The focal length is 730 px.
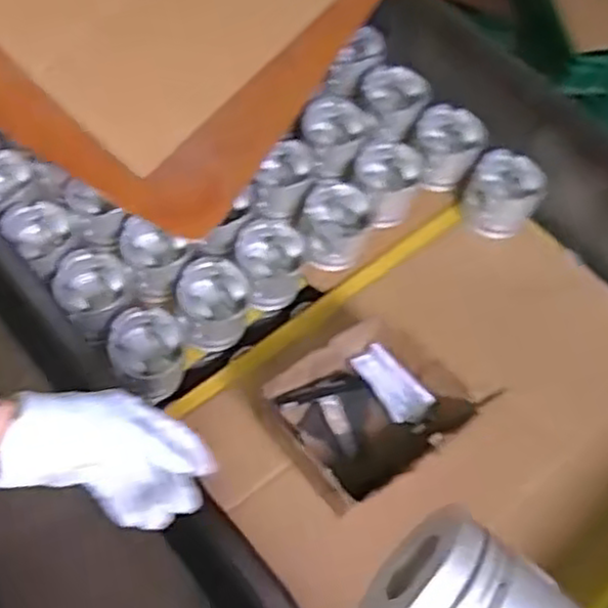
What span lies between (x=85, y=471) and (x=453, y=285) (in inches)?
25.88

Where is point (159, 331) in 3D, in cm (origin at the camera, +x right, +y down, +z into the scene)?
(-18.0, 3.3, 86.0)

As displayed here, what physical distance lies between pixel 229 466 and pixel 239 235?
0.290 metres

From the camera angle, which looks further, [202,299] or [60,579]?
[60,579]

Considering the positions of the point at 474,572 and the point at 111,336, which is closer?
the point at 474,572

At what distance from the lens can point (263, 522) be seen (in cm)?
83.9

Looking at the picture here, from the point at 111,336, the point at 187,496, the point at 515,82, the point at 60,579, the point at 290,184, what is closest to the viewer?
the point at 187,496

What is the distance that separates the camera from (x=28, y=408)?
436mm

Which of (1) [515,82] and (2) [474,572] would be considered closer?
(2) [474,572]

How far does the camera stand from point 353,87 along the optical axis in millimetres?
1123

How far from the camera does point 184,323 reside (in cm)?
89.1

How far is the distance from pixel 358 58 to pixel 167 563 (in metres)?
0.925

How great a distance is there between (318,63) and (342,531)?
2.175 feet

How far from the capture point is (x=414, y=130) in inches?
42.35

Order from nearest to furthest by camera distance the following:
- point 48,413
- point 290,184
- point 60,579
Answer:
point 48,413
point 290,184
point 60,579

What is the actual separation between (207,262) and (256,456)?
0.793 ft

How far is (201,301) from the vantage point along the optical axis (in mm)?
882

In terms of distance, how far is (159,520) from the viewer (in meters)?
0.530

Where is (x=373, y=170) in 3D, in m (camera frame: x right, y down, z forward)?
(0.089, -0.188, 1.044)

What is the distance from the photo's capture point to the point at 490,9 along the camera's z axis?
1.678m

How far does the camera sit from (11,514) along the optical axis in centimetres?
133.2

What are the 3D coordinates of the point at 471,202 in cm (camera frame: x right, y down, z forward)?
(22.4, -14.1, 105.2)

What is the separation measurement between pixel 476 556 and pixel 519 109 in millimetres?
840
